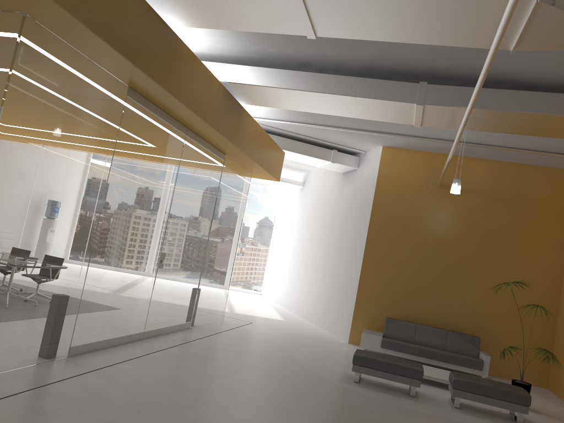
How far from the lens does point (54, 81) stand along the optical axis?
15.7 feet

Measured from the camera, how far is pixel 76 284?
5.59 m

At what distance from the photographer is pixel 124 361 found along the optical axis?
5949 mm

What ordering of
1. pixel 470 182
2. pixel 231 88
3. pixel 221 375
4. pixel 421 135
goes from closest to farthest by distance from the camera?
pixel 221 375
pixel 231 88
pixel 421 135
pixel 470 182

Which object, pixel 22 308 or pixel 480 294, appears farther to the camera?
pixel 480 294

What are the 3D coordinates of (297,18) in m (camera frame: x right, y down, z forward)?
(0.16, -2.05, 5.18)

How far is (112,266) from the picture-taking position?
6.24 metres

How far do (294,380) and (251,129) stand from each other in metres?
4.52

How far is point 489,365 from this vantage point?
912 cm

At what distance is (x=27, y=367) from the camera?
5033 mm

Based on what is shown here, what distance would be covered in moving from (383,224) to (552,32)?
6.70m

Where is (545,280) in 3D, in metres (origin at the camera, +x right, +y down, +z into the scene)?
(5.40, 1.42, 10.02)

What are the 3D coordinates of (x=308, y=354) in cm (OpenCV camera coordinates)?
(47, 252, 862)

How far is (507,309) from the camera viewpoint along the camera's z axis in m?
10.1

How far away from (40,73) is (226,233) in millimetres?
5757

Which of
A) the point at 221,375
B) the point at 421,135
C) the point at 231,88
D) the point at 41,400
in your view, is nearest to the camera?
the point at 41,400

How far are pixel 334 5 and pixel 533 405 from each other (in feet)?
23.0

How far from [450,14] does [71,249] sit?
4586 millimetres

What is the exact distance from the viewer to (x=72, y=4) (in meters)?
4.15

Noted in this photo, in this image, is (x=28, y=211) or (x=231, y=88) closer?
(x=28, y=211)

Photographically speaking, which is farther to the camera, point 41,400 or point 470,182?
point 470,182

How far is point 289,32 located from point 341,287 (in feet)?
24.3

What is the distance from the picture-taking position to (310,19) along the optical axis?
5.14 metres
